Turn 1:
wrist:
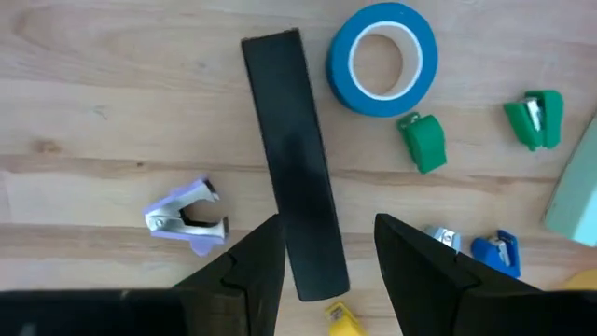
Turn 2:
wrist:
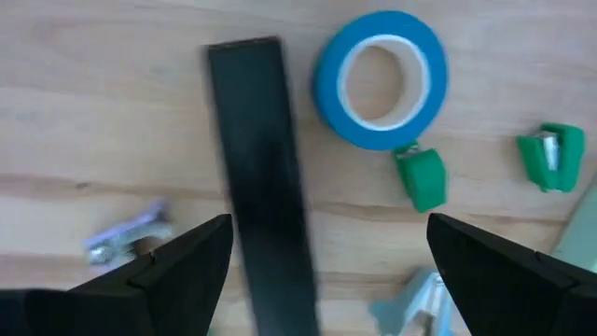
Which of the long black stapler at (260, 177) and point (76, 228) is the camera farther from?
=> point (76, 228)
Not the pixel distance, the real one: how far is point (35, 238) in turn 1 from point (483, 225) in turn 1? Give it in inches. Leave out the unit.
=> 12.8
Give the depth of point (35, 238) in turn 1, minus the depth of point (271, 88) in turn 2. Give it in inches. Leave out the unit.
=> 3.7
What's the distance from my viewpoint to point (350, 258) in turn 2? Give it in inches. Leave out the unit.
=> 7.6
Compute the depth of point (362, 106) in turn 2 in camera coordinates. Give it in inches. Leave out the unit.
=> 6.5
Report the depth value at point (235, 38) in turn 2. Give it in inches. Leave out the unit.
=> 5.9
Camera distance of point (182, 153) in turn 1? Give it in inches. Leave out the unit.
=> 7.9
